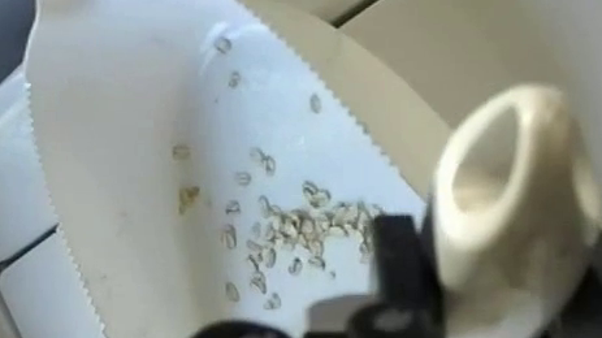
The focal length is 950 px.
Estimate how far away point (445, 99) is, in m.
0.376
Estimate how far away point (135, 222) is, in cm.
45.5
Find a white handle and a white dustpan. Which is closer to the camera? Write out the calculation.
White handle: pixel (518, 208), depth ≈ 14.6 cm
White dustpan: pixel (224, 178), depth ≈ 45.3 cm
Depths: 14.6 < 45.3
Closer: white handle
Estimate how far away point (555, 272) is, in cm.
15.2
